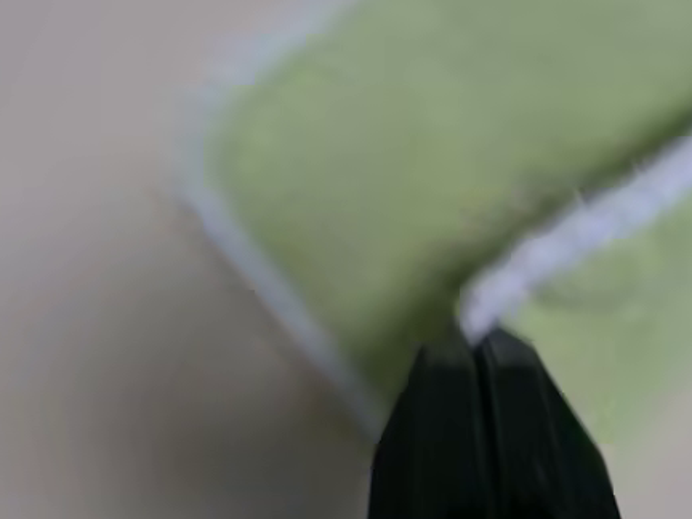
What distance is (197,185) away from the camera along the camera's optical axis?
0.204 m

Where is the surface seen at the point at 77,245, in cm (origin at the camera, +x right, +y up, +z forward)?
(-8.1, 0.4, 20.0)

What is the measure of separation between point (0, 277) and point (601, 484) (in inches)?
7.26

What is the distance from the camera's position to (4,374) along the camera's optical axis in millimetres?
189

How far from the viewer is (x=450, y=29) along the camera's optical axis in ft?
0.707

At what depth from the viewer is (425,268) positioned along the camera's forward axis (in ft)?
0.616

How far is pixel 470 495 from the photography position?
2.80 inches

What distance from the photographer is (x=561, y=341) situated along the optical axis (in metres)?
0.167

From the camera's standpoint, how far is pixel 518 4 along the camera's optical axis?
21.7 centimetres

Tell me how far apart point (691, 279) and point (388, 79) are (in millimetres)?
117

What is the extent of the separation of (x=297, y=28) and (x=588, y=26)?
0.334 ft

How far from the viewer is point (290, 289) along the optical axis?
0.189 meters

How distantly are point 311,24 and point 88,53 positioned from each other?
7.6cm

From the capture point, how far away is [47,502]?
17.7 centimetres

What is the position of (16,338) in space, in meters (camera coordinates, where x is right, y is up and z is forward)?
(-0.095, -0.023, 0.192)

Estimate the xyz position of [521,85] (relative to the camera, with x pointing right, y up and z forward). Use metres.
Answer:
(0.058, 0.058, 0.206)

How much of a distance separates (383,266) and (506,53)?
0.087 m
